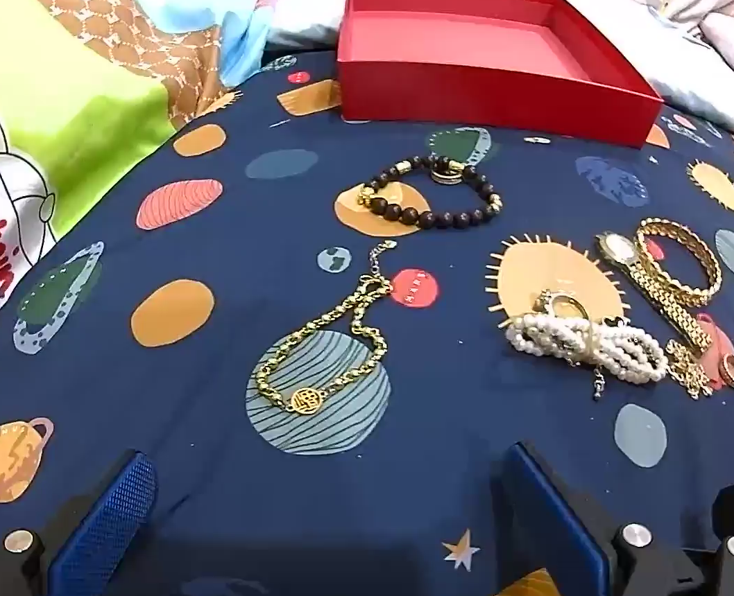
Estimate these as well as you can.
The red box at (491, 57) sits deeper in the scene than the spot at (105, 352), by 7.9 in.
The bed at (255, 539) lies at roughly 4.0 in from the camera.
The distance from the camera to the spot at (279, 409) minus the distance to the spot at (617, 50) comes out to -5.9 in.
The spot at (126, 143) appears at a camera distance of 9.8 in.
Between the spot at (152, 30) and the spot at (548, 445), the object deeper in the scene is the spot at (152, 30).
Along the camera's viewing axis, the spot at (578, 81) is 9.2 in out.
